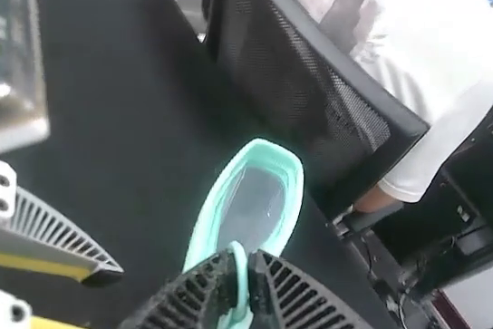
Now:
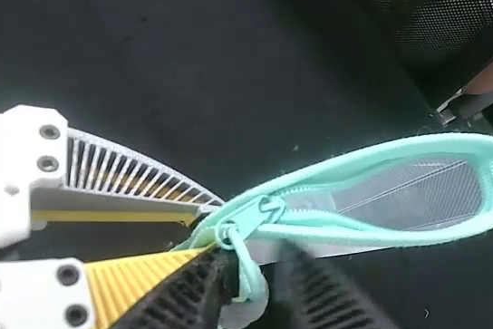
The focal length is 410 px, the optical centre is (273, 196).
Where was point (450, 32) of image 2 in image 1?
[340, 159]
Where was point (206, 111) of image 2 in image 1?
[122, 209]
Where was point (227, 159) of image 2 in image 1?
[139, 256]
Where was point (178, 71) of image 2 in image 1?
[98, 171]
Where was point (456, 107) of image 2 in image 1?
[349, 222]
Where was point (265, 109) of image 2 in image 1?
[180, 211]
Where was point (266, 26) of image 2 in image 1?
[186, 140]
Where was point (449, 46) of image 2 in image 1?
[340, 171]
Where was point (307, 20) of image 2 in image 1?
[222, 138]
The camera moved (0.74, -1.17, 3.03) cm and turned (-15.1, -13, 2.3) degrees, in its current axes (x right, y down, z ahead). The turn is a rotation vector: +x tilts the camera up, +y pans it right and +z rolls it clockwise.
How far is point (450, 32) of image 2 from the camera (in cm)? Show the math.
In image 1: (340, 159)
Lens distortion: small
Without the rotation = (340, 159) rotated by (15.1, 13, -2.3) degrees = (445, 32)
Parallax in x = 445 - 450 = -5 px, too small to triangulate
Estimated depth: about 56.2 cm
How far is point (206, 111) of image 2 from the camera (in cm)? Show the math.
In image 1: (122, 209)
Lens distortion: small
Without the rotation = (122, 209) rotated by (15.1, 13, -2.3) degrees = (218, 105)
Parallax in x = 218 - 206 = 12 px
Pixels from centre = 218 - 273 = -55 px
Depth = (focal length * move right - pixels from centre * move ahead) / parallax = (410 * 0.74 - (-55) * 3.03) / 12 = (303.4 - (-166.65)) / 12 = 470.05 / 12 = 39.2 cm
